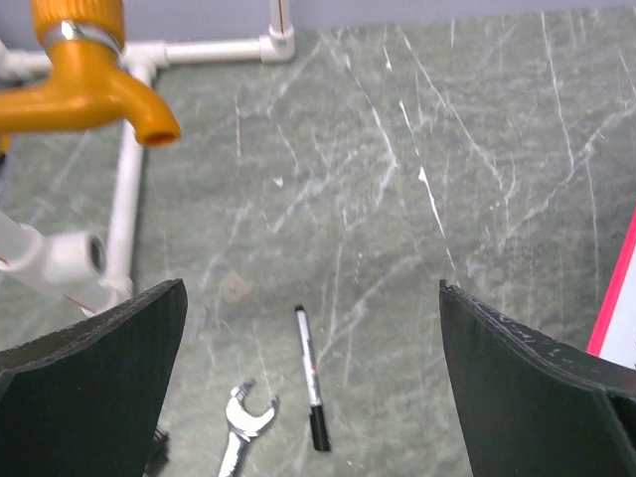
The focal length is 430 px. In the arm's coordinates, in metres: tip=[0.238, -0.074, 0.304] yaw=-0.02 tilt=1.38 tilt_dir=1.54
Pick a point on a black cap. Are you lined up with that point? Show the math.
Black cap: pixel (317, 416)
Where the gripper would land, going straight down: (306, 404)
Error right in the image ≈ 0.011 m
Error up in the image ≈ -0.012 m
Image right, in the arm's axes = (cos(yaw), sin(yaw)) = (cos(-0.02), sin(-0.02)) = (1.000, -0.020)
Image up, in the arm's axes = (-sin(yaw), cos(yaw)) = (0.020, 1.000)
Move = error right × image right + error up × image up = 0.011 × (1.000, -0.020) + (-0.012) × (0.020, 1.000) = (0.011, -0.012) m
New position = tip + move = (0.238, -0.074) + (0.011, -0.012) = (0.249, -0.086) m
Length of the move = √(0.011² + (-0.012)²) = 0.016 m
Lined up (within 0.02 m)? 0.016 < 0.02, so yes
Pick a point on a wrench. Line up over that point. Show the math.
Wrench: pixel (247, 426)
Where the gripper would land, going straight down: (306, 404)
Error right in the image ≈ -0.053 m
Error up in the image ≈ -0.021 m
Image right, in the arm's axes = (cos(yaw), sin(yaw)) = (cos(-0.02), sin(-0.02)) = (1.000, -0.020)
Image up, in the arm's axes = (-sin(yaw), cos(yaw)) = (0.020, 1.000)
Move = error right × image right + error up × image up = -0.053 × (1.000, -0.020) + (-0.021) × (0.020, 1.000) = (-0.053, -0.020) m
New position = tip + move = (0.238, -0.074) + (-0.053, -0.020) = (0.185, -0.094) m
Length of the move = √((-0.053)² + (-0.020)²) = 0.057 m
Lined up before the move (within 0.02 m)? 0.057 ≥ 0.02, so no
